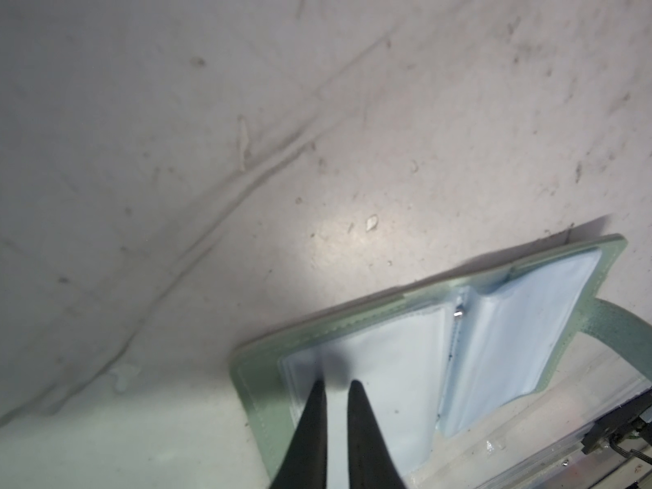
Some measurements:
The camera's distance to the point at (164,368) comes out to 7.8 cm.
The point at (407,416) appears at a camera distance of 12.3 cm.
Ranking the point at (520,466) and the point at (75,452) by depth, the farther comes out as the point at (520,466).
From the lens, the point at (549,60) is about 6.4 cm away.
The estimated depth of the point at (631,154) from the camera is 8.8 cm.
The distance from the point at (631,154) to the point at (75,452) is 19.7 cm.
